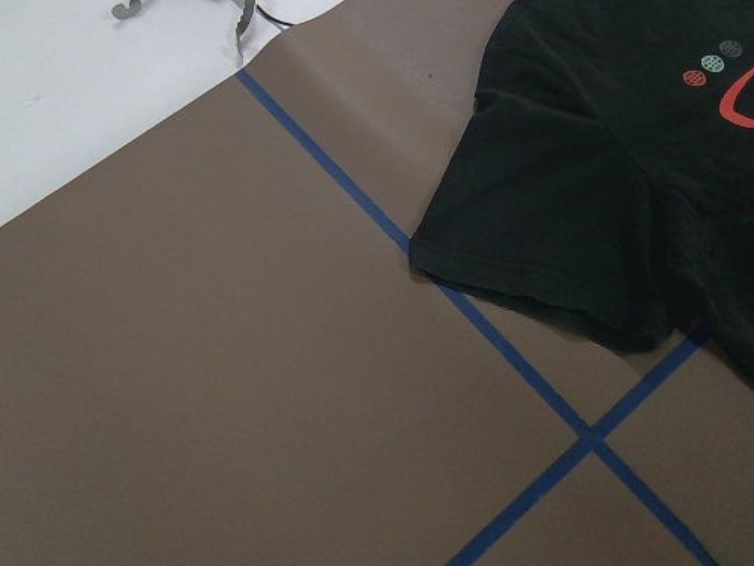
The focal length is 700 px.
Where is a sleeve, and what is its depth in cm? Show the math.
Pixel: (536, 227)
Opposite edges: (453, 157), (659, 236)
Size in the image = sqrt((659 - 453)^2 + (236 - 157)^2) = 221 px
True size: about 16.0 cm
Distance from the camera = focal length * true size / size in the image = 700 * 16.0 / 221 = 50.7 cm
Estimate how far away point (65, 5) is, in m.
0.811
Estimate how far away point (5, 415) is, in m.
0.489
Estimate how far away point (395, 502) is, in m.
0.442
